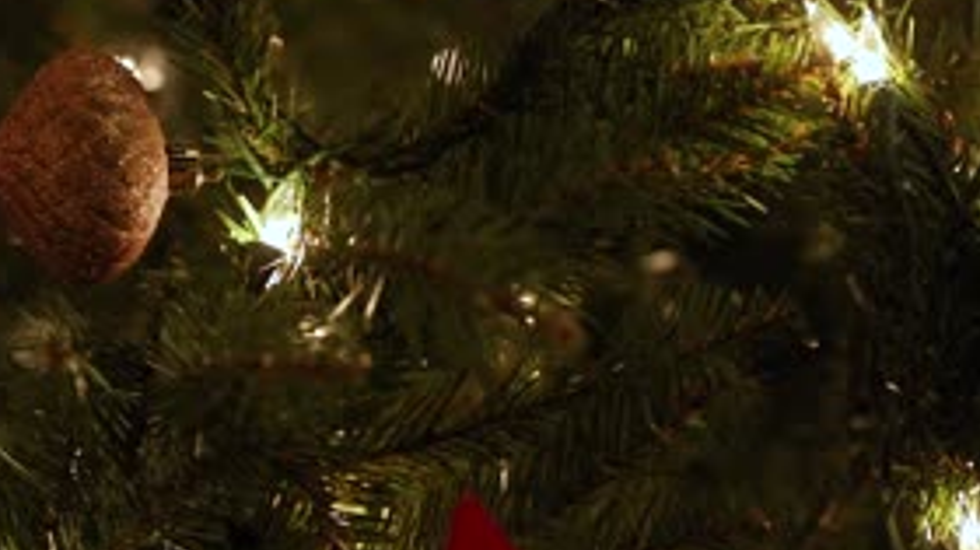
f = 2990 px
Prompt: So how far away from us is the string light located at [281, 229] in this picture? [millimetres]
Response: Roughly 779 mm.

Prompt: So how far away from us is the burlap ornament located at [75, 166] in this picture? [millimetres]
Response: Roughly 750 mm.

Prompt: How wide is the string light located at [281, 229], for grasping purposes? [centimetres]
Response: Probably around 1.2 cm.

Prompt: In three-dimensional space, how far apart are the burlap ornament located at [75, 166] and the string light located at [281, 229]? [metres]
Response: That's roughly 0.062 m.

